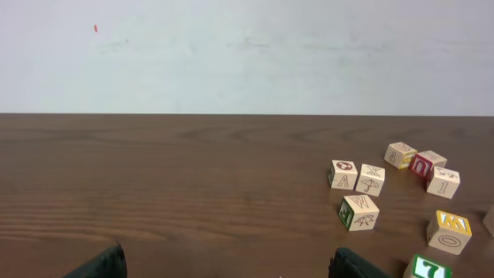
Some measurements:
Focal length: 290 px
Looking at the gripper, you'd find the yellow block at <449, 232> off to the right in this shot.
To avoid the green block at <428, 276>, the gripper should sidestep left.
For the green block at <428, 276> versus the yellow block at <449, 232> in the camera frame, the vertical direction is down.
